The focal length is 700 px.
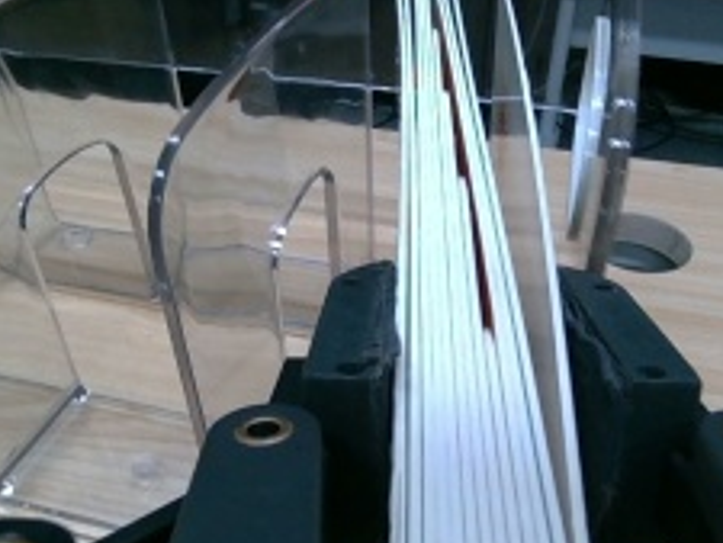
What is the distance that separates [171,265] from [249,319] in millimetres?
43

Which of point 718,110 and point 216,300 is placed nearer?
point 216,300

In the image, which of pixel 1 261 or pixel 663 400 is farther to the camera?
pixel 1 261

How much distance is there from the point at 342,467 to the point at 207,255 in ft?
0.27

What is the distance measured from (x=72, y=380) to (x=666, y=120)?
1796mm

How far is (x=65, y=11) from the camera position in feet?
0.76

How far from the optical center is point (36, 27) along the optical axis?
0.22 meters

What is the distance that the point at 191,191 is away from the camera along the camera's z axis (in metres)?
0.14

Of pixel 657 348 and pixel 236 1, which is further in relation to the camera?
pixel 236 1

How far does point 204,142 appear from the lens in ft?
0.47

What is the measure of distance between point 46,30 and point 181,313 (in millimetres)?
134

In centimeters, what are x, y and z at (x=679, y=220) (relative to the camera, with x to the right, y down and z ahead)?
(15.6, -2.5, 33.3)

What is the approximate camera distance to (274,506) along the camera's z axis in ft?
0.20

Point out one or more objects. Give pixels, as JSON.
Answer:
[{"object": "thick white book", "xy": [464, 220]}]

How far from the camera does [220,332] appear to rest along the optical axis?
16.0cm

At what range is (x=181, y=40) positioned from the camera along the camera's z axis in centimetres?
26.5

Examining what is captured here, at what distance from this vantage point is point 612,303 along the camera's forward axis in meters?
0.09

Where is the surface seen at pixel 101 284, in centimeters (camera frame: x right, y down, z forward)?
(-11.0, 0.6, 30.5)
